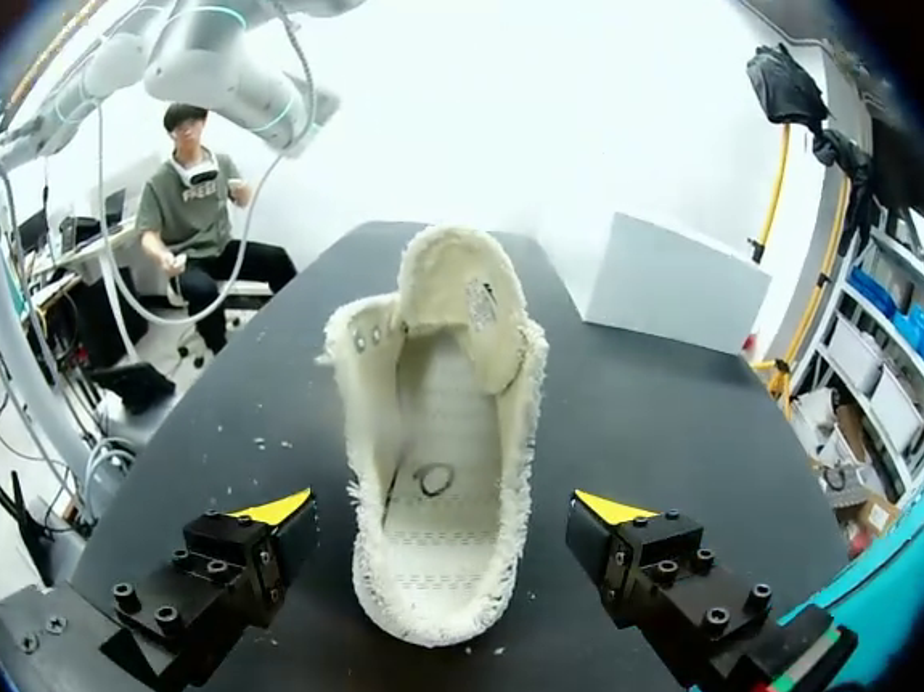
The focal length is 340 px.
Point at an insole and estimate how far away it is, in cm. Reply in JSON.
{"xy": [442, 501], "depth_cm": 17.8}
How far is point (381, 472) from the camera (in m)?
0.154
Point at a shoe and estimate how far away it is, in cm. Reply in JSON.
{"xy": [421, 453], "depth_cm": 20.3}
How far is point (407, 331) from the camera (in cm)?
19.8
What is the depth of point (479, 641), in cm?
12.4
